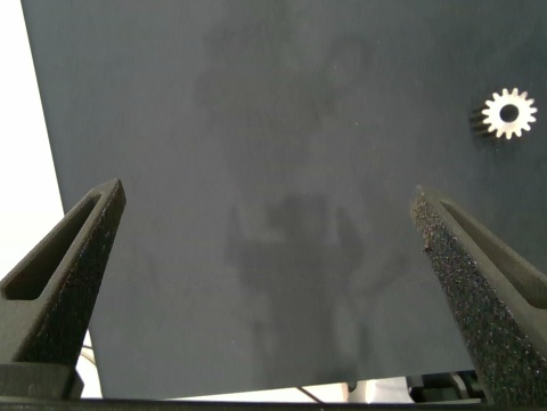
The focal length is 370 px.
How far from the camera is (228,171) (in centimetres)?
37.1

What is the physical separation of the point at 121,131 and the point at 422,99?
0.974 ft

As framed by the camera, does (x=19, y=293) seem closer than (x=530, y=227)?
Yes

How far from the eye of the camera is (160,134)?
1.213 feet

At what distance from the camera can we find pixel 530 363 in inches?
3.00

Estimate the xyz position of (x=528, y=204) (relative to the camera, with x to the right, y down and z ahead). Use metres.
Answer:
(0.231, -0.001, 0.360)

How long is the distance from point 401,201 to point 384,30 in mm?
161

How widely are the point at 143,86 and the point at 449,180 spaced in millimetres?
313

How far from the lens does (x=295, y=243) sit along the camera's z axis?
1.224ft

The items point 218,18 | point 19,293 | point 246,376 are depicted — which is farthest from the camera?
point 246,376

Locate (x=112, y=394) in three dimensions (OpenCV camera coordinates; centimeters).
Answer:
(-17.7, 20.8, 38.9)

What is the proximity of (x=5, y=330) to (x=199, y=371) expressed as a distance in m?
0.357

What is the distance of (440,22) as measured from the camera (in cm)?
35.3

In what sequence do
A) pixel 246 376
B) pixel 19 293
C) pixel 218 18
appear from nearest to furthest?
pixel 19 293 < pixel 218 18 < pixel 246 376

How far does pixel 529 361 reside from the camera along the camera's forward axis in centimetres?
7.6

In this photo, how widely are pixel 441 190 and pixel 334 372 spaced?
0.207 metres

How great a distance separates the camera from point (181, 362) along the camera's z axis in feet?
1.265

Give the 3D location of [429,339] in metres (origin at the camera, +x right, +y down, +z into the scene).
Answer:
(0.149, 0.130, 0.372)

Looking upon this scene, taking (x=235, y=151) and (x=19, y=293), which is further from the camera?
(x=235, y=151)

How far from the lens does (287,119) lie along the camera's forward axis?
0.365 m

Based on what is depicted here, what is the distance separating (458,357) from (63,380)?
396mm

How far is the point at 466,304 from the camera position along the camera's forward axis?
0.099 meters
